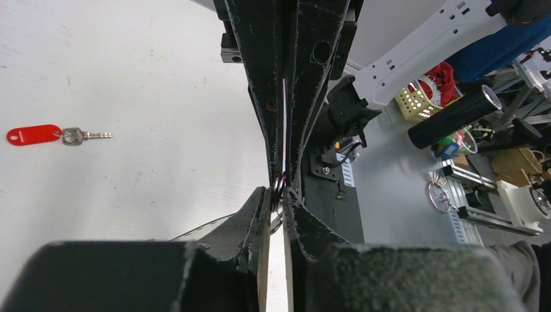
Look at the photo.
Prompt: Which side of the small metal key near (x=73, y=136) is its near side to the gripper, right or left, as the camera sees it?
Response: right

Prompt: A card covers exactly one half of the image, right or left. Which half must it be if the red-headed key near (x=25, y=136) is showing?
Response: right

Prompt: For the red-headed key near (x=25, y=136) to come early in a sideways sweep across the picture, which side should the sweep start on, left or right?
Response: left

